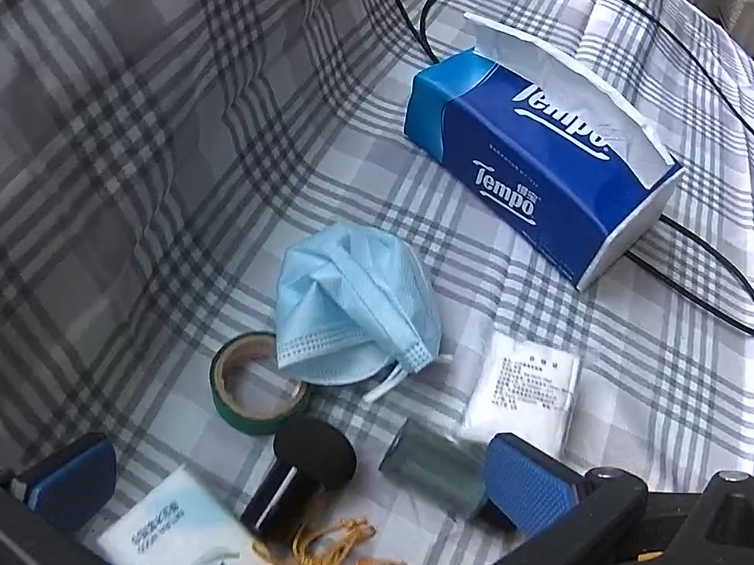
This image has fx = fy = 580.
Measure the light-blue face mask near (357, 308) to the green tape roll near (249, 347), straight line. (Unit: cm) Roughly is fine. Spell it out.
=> six centimetres
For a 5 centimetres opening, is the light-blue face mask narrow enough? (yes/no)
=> no
